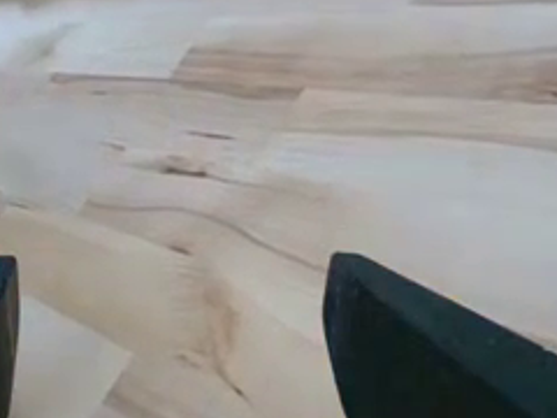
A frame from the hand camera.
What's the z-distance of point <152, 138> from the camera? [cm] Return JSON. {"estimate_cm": 35.8}
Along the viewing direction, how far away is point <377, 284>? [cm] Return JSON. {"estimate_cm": 9.8}
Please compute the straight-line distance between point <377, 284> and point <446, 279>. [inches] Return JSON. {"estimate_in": 5.7}
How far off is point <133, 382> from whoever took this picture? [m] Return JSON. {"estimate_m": 0.269}
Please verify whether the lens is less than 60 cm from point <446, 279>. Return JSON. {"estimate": true}
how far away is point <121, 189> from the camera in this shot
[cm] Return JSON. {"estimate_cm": 34.5}
